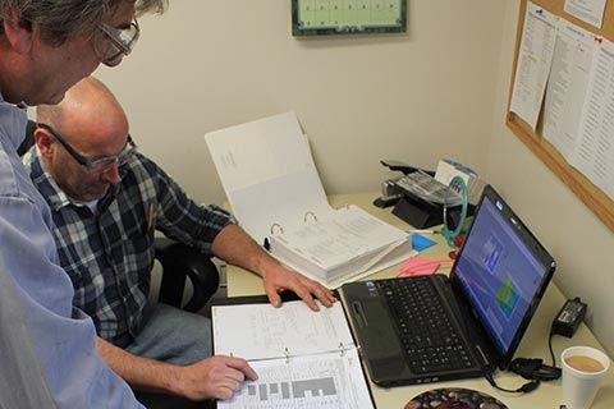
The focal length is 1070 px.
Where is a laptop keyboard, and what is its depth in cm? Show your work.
Position in the image: (424, 326)
Opposite edges: (397, 279), (450, 370)
Span in pixels = √((450 - 397)² + (370 - 279)²) = 105 px
Actual span ≈ 19.9 cm
Distance = focal length · actual span / span in pixels = 1070 · 19.9 / 105 = 202.8 cm
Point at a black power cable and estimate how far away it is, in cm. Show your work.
Position in the image: (528, 372)
Opposite edges: (491, 385), (555, 362)
Span in pixels = √((555 - 491)² + (385 - 362)²) = 68 px
Actual span ≈ 12.1 cm
Distance = focal length · actual span / span in pixels = 1070 · 12.1 / 68 = 190.4 cm
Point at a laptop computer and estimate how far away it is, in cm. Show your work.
Position in the image: (453, 306)
Opposite edges: (366, 364), (543, 247)
Span in pixels = √((543 - 366)² + (364 - 247)²) = 212 px
Actual span ≈ 39.3 cm
Distance = focal length · actual span / span in pixels = 1070 · 39.3 / 212 = 198.4 cm
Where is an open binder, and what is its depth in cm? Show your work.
Position in the image: (297, 205)
Opposite edges: (218, 131), (374, 271)
Span in pixels = √((374 - 218)² + (271 - 131)²) = 210 px
Actual span ≈ 48.1 cm
Distance = focal length · actual span / span in pixels = 1070 · 48.1 / 210 = 245.1 cm
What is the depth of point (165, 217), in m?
2.336
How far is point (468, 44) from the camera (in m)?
2.493
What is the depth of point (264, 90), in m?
2.507
